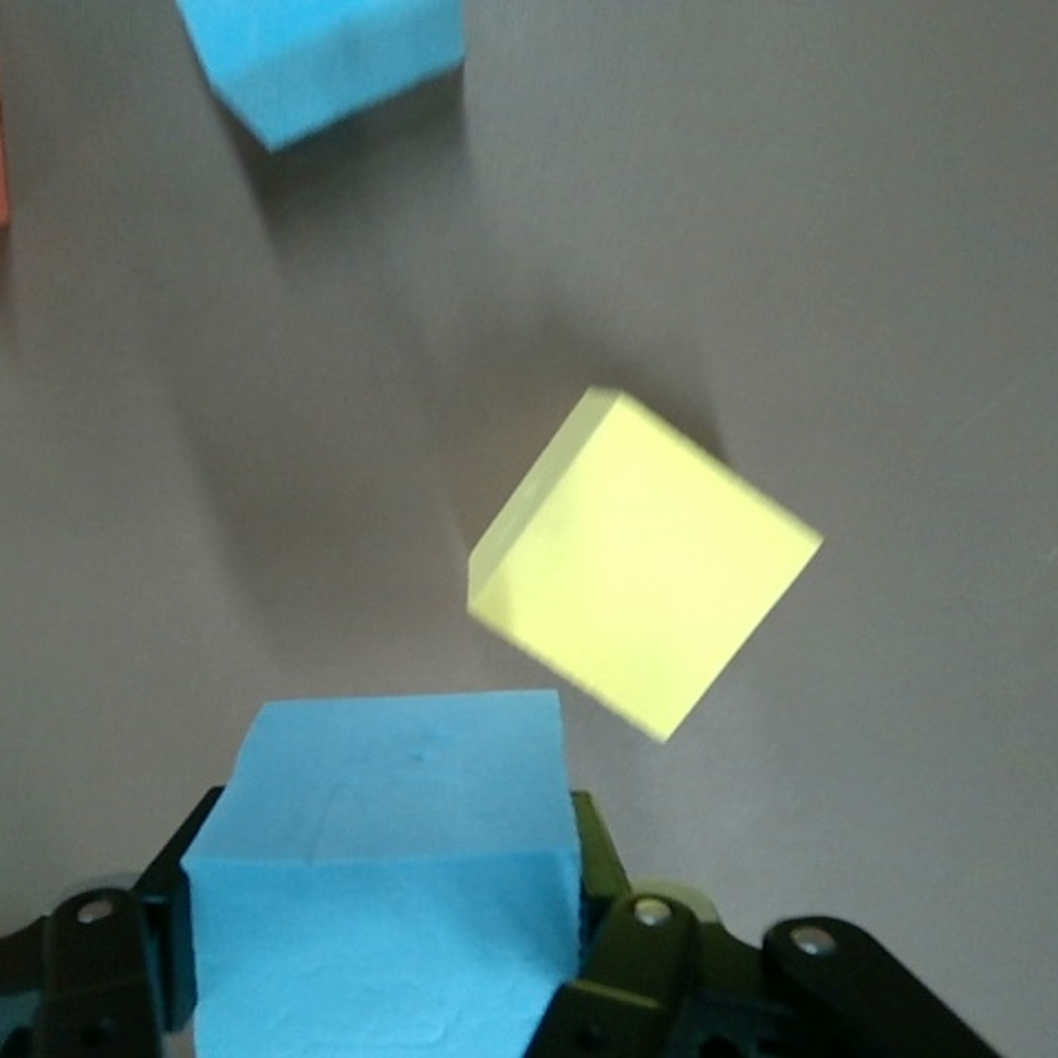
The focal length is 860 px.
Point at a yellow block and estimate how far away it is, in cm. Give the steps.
Location: (629, 567)
Edge pixels: (556, 670), (711, 457)
Span in the image = sqrt((711 - 556)^2 + (670 - 457)^2) = 263 px
Physical span ≈ 6.3 cm
Distance = focal length * physical span / span in the image = 860 * 6.3 / 263 = 20.6 cm
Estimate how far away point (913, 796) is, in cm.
28.0
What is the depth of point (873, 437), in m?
0.256
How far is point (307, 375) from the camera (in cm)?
25.5
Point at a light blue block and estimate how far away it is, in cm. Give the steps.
Location: (384, 865)
Edge pixels: (188, 875), (578, 875)
Span in the image = 578 - 188 = 390 px
Physical span ≈ 5.7 cm
Distance = focal length * physical span / span in the image = 860 * 5.7 / 390 = 12.6 cm
